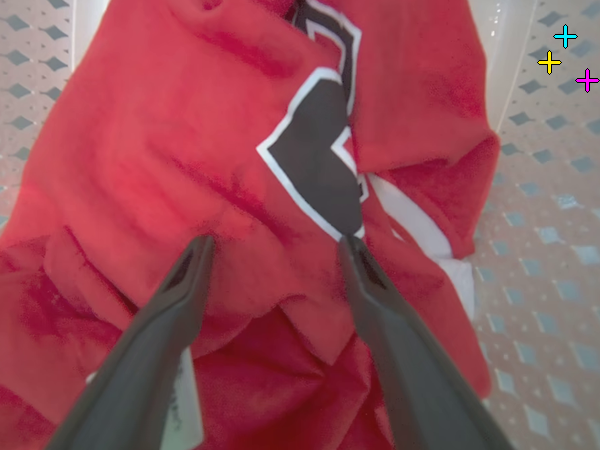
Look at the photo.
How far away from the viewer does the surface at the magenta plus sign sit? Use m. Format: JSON {"estimate_m": 0.094}
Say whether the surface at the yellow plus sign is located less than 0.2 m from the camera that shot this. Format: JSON {"estimate": true}
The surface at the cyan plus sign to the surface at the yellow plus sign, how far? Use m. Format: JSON {"estimate_m": 0.008}
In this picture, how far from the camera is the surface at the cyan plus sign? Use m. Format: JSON {"estimate_m": 0.101}
